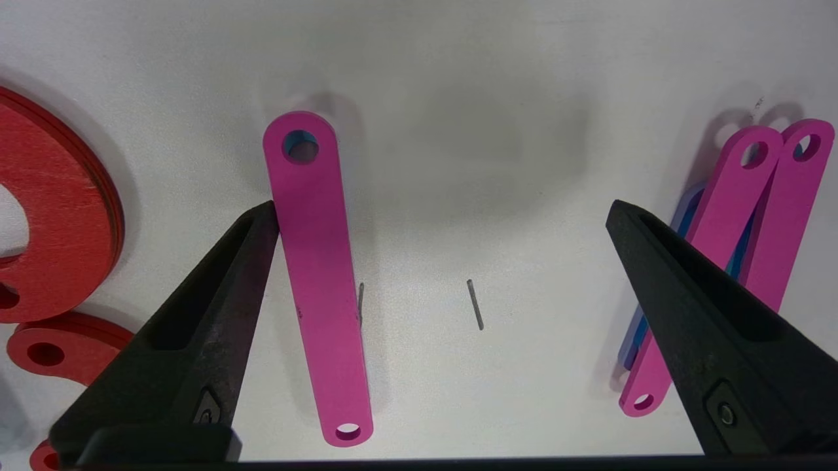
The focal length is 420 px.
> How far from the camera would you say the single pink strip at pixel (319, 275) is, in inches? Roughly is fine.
approximately 5 inches
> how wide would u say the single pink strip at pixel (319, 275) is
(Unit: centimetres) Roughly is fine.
approximately 2 centimetres
